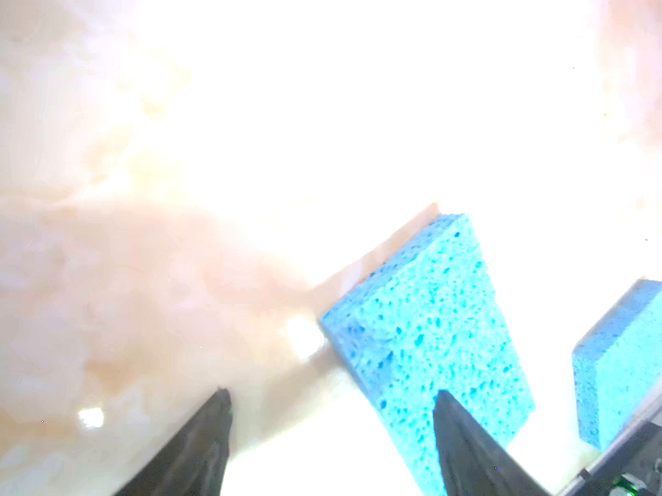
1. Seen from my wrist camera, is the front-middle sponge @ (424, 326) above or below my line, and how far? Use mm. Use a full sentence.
Viewed through the wrist-mounted camera, the front-middle sponge @ (424, 326) is displaced vertically from the gripper's boresight by 9 mm up.
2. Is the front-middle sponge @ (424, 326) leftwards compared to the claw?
no
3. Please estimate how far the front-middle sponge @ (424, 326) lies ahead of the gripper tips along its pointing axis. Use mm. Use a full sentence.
For the fingertips to be even with the front-middle sponge @ (424, 326), the arm must advance 27 mm.
